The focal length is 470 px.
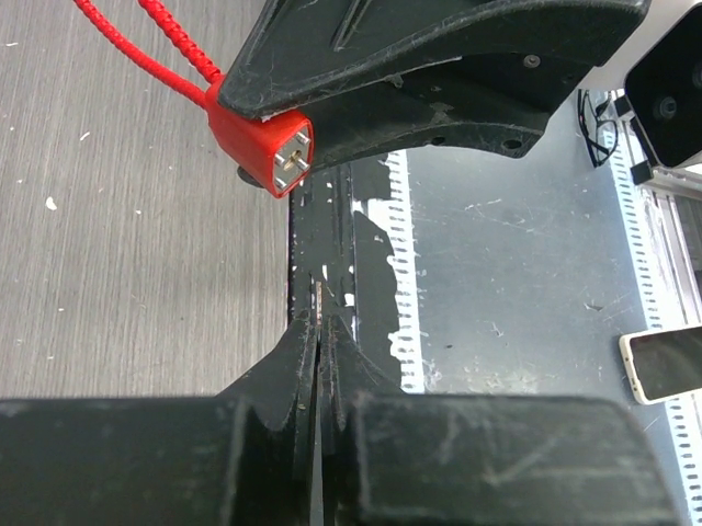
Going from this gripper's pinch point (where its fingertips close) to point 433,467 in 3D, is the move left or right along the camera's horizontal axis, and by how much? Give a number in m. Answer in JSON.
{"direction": "right", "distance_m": 0.017}

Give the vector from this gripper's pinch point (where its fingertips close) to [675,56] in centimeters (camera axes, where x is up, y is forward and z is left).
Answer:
(8.8, 1.4, -11.9)

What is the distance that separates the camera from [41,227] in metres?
0.34

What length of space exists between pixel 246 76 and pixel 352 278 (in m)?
0.32

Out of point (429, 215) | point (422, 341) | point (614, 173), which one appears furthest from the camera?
point (614, 173)

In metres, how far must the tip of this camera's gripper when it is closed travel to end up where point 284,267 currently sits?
0.27

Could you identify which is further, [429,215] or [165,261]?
[429,215]

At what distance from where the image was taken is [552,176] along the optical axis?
60.9 cm

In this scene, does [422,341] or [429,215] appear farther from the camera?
[429,215]

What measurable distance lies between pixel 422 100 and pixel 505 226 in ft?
1.27

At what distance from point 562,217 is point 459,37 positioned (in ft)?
1.67

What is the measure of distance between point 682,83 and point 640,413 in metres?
0.50

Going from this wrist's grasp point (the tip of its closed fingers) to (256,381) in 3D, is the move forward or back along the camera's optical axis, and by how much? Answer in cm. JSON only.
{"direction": "back", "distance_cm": 6.0}

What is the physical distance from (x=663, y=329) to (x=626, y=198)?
18.2 centimetres

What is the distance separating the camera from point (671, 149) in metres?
0.17

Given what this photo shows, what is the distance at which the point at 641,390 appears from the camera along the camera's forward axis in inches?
21.48

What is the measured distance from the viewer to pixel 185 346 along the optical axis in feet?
1.19

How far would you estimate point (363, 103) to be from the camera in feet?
0.60

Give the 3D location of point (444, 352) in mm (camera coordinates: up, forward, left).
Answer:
(-86, 460, -89)

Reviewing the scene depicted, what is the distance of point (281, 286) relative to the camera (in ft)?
1.35

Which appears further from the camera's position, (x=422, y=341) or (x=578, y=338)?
(x=578, y=338)

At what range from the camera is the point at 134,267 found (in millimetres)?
361

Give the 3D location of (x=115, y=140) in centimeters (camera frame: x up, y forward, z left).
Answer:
(10.2, 38.4, 19.7)

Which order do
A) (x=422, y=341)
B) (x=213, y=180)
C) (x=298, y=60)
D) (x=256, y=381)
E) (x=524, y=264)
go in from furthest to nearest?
(x=524, y=264) > (x=422, y=341) > (x=213, y=180) > (x=298, y=60) > (x=256, y=381)

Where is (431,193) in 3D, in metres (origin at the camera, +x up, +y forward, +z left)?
(0.074, 0.514, -0.085)

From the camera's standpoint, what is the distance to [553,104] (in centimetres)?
18.9

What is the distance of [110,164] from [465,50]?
328 mm
